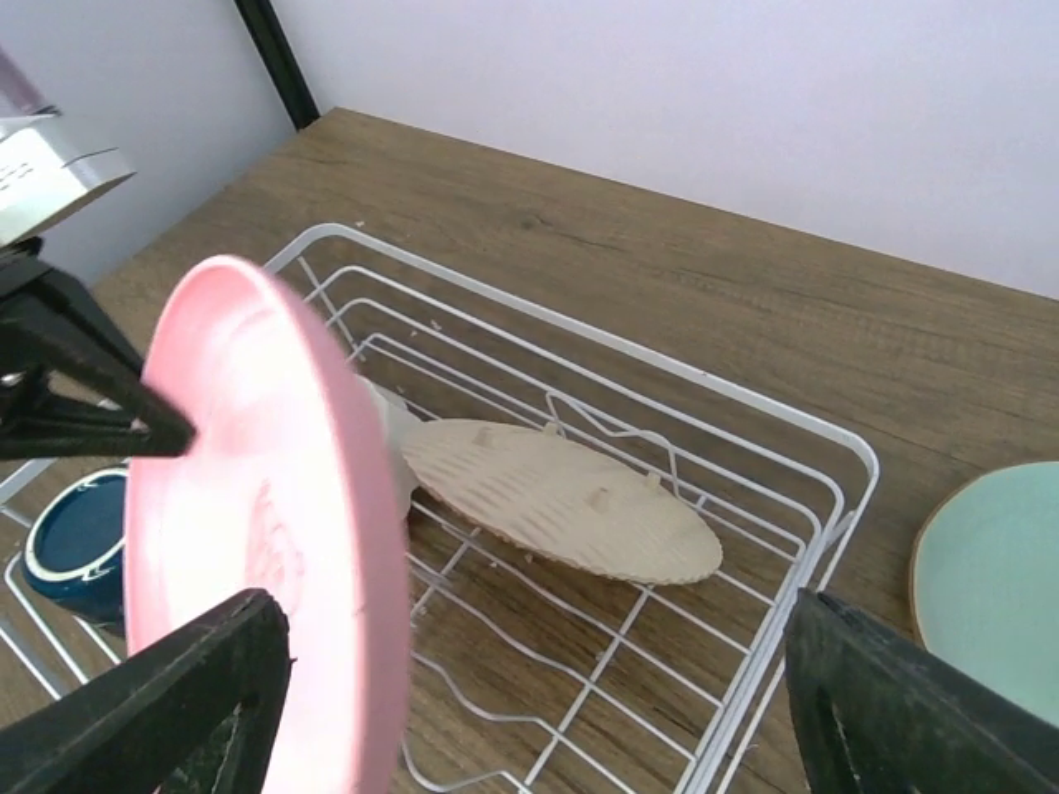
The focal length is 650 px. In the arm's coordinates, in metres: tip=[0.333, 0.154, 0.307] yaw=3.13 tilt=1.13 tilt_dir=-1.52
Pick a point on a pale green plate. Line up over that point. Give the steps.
Pale green plate: at (996, 583)
Going straight down, the gripper lands: below the picture
Gap right in the picture ≈ 0.218 m
Gap up in the picture ≈ 0.113 m
Picture right, in the arm's axes = (cos(yaw), sin(yaw)) = (cos(3.13), sin(3.13)) = (-1.000, 0.012)
Picture up, in the arm's axes = (-sin(yaw), cos(yaw)) = (-0.012, -1.000)
Move = gap right · picture right + gap up · picture up = 0.218 · (-1.000, 0.012) + 0.113 · (-0.012, -1.000) = (-0.219, -0.110) m
Target = tip + move = (0.333, 0.154) + (-0.219, -0.110) = (0.114, 0.044) m
Length of the move = √((-0.219)² + (-0.110)²) = 0.245 m
Lined up before the move (within 0.02 m)? 0.245 ≥ 0.02, so no
